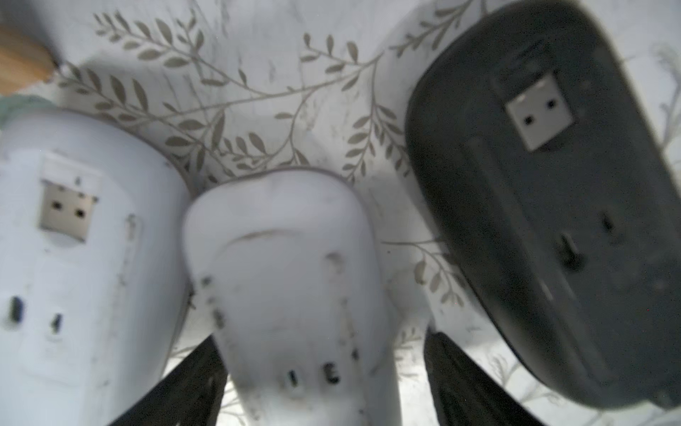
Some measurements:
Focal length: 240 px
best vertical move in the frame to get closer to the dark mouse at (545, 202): up
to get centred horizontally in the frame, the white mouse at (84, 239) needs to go right.
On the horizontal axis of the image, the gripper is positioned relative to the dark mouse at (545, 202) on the left.
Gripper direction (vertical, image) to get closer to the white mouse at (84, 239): up.
